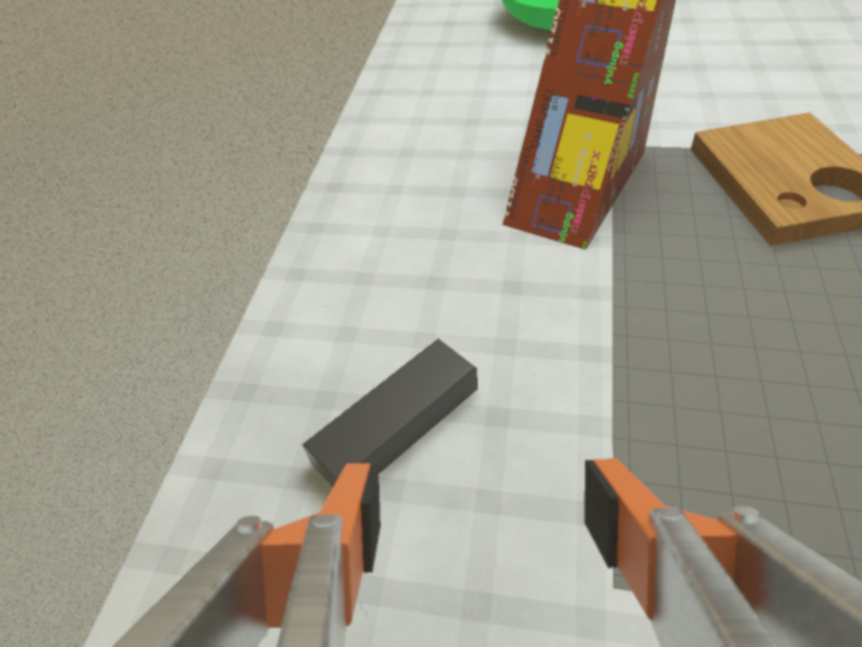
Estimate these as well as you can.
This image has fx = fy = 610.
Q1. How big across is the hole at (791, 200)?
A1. 1.6 cm

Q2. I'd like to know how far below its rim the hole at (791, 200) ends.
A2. 0.5 cm

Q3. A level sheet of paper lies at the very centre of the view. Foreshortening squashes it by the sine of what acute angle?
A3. 49°

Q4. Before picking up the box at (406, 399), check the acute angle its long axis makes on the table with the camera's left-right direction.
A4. 43°

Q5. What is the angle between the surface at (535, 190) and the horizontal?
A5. 57°

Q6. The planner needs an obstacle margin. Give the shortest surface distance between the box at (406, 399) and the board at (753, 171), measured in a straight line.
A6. 19.3 cm

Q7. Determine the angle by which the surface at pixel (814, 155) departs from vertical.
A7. 90°

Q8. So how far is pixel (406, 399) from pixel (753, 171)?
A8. 26.1 cm

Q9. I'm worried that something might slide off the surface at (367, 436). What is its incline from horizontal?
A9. 0°

